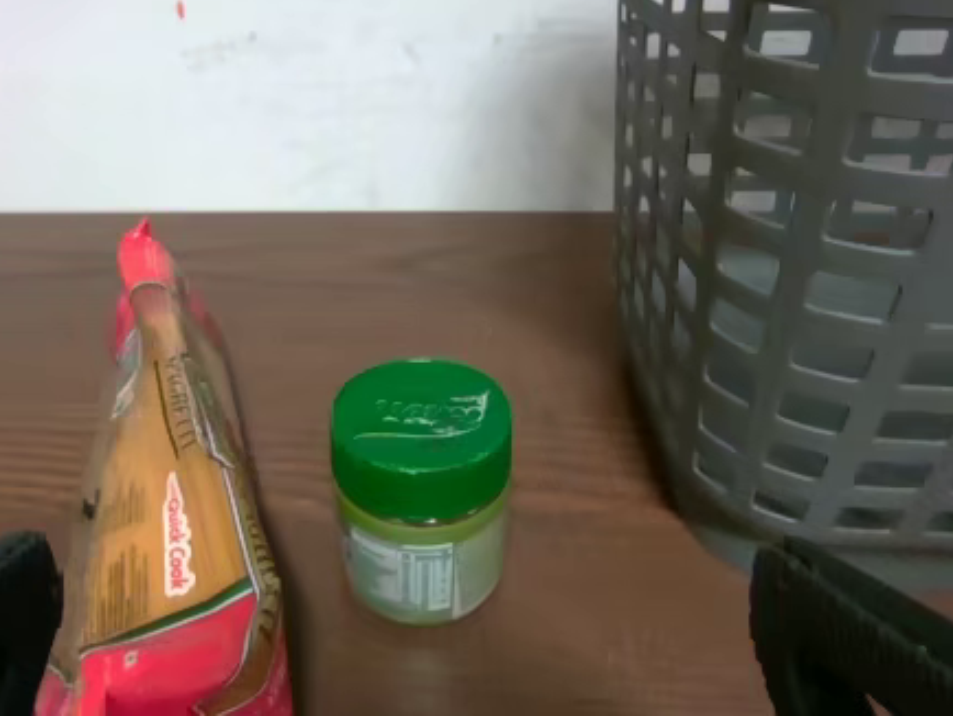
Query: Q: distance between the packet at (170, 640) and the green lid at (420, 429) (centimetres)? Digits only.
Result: 10.5
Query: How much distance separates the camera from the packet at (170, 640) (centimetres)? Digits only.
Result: 22.6
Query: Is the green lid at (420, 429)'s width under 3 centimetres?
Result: nope
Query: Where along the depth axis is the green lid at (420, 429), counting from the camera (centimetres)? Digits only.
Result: 24.8
